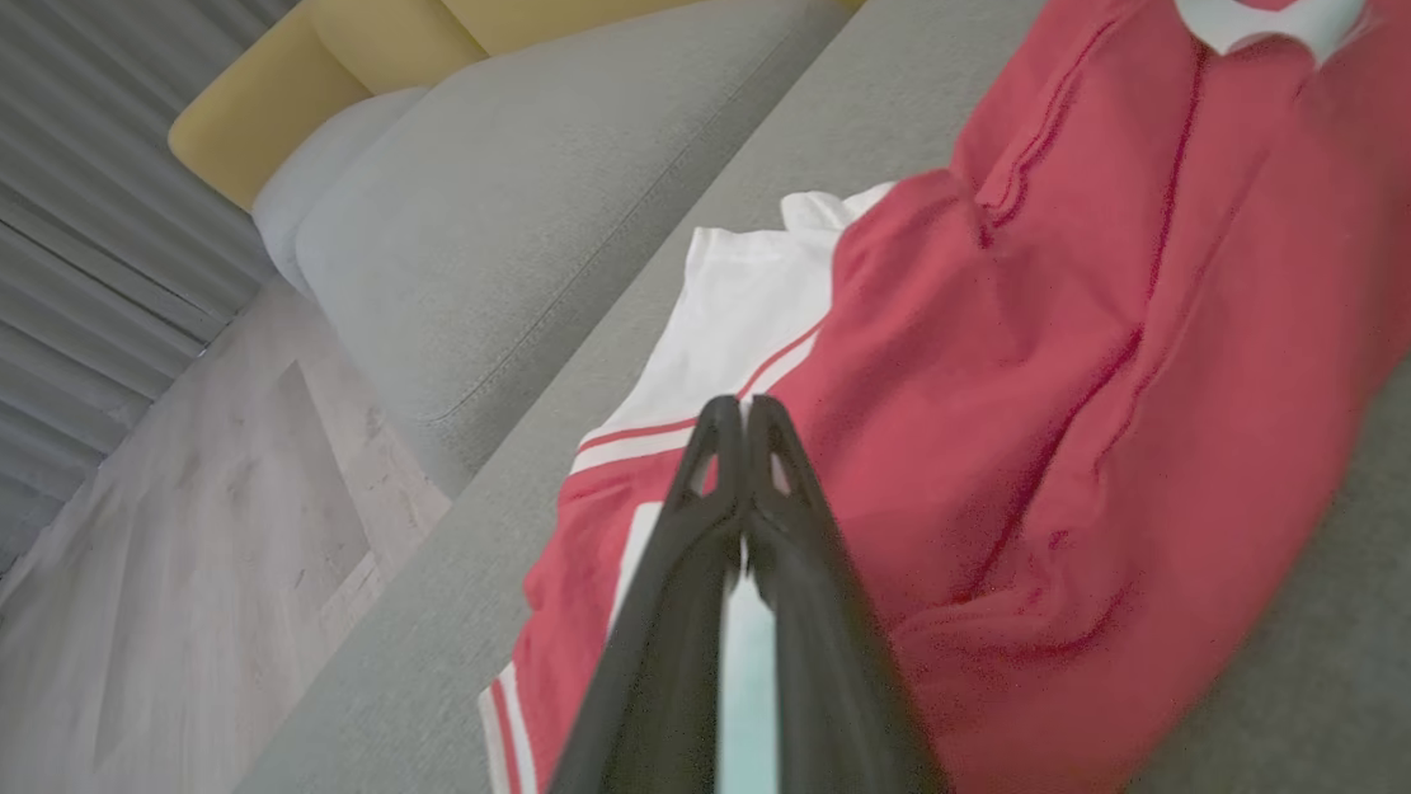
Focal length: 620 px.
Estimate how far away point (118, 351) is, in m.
2.563
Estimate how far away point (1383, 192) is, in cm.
12.2
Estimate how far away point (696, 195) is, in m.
0.493
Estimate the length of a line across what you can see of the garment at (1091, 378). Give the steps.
Real size ≈ 16.2 cm
Edges: (818, 193), (1313, 529)
Apparent size = √((1313 − 818)² + (529 − 193)²) = 598 px
